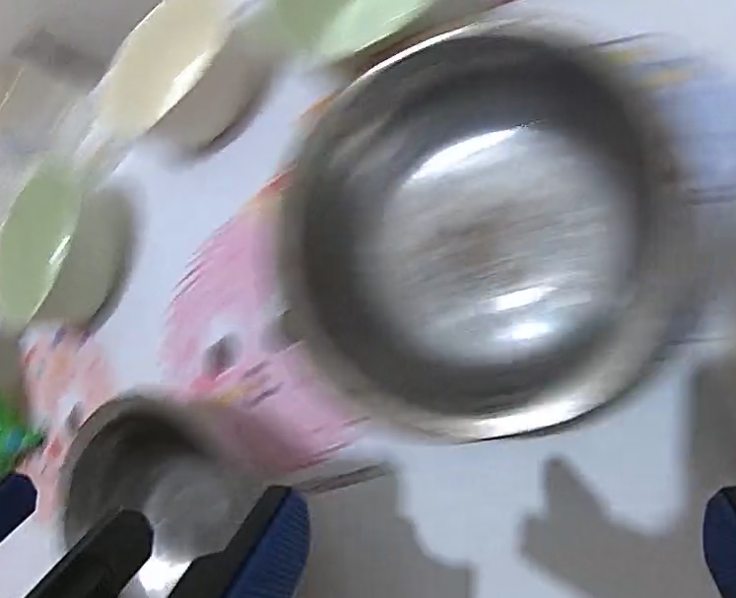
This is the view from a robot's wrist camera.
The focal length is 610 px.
How far into the scene is the surface at (x=469, y=226), counting from the camera? Answer: 28.2 centimetres
Which is nearer in depth, the surface at (x=239, y=132) or the surface at (x=310, y=60)? Answer: The surface at (x=310, y=60)
If I'm looking through this camera, how far away is the surface at (x=505, y=121)? Answer: 27.8 centimetres
What is the distance between the camera and the surface at (x=498, y=97)? Answer: 27.0 centimetres
